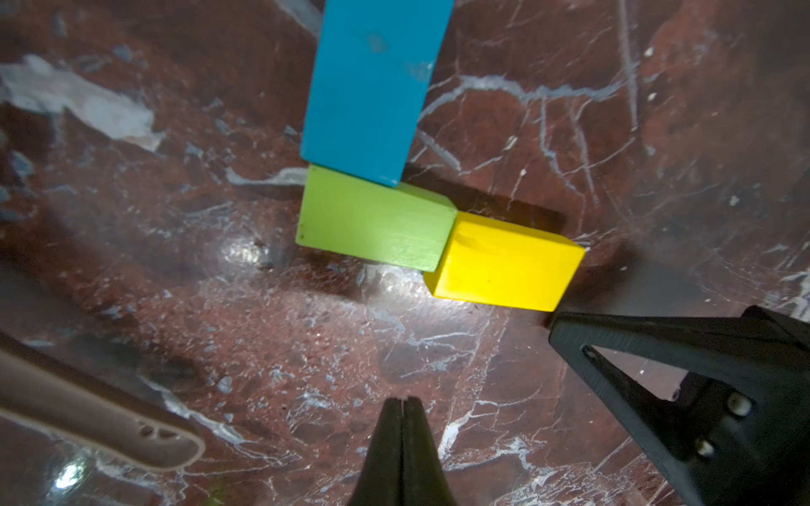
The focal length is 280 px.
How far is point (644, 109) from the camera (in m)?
0.112
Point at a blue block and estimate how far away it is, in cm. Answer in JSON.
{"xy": [372, 87], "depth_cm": 7.4}
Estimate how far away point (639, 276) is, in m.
0.154
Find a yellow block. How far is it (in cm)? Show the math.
Pixel: (504, 262)
Opposite edges: (494, 304), (513, 224)
Span in pixels = √((513 − 494)² + (304 − 224)²) = 82 px
True span ≈ 3.1 cm
Depth = focal length × true span ÷ span in pixels = 280 × 3.1 ÷ 82 = 10.6 cm
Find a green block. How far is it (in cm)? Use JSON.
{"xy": [374, 224], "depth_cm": 9.2}
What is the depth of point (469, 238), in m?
0.101
